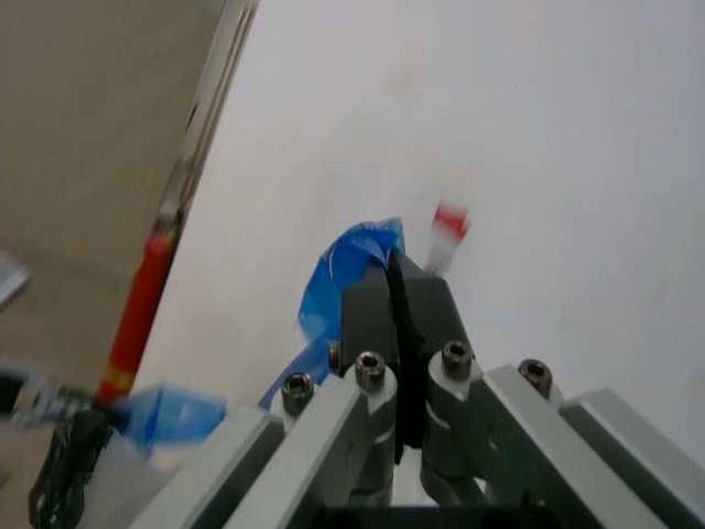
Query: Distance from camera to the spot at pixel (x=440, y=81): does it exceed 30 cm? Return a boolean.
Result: True
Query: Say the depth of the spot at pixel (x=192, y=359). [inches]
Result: Its depth is about 35 in.
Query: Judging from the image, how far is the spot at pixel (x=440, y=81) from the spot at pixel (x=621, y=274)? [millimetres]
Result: Around 361 mm.
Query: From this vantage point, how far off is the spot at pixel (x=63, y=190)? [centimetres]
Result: Roughly 194 cm.
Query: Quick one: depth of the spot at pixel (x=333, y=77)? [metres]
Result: Its depth is about 0.78 m.
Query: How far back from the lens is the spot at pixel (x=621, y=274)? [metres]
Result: That's 0.41 m.
